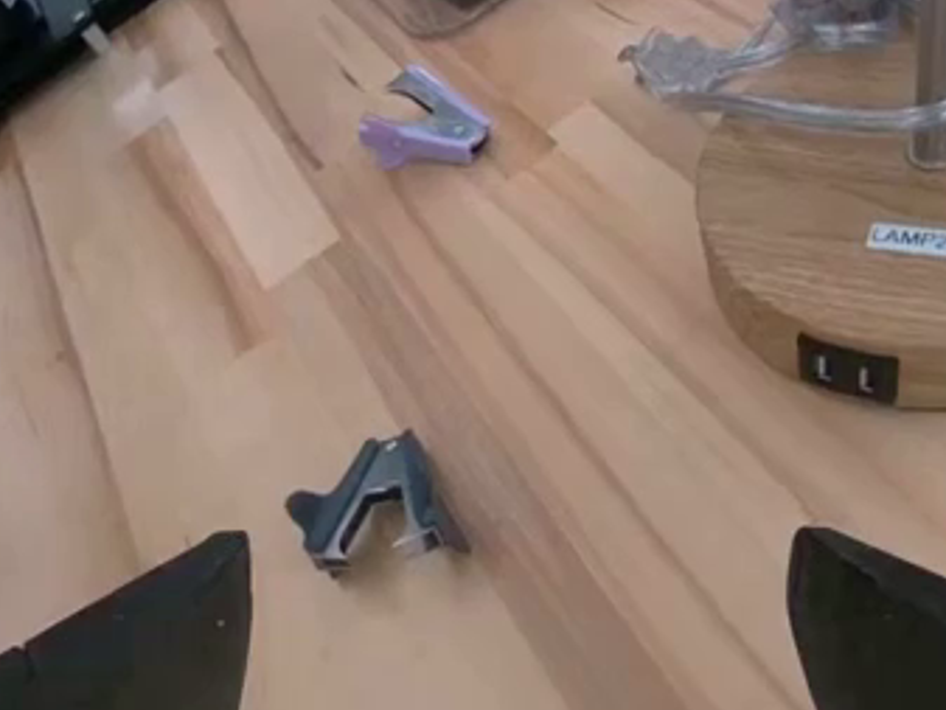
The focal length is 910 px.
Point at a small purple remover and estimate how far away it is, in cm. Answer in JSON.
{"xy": [439, 138], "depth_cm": 39.4}
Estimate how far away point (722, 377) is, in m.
0.297
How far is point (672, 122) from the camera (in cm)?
36.4
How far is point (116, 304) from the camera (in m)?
0.442
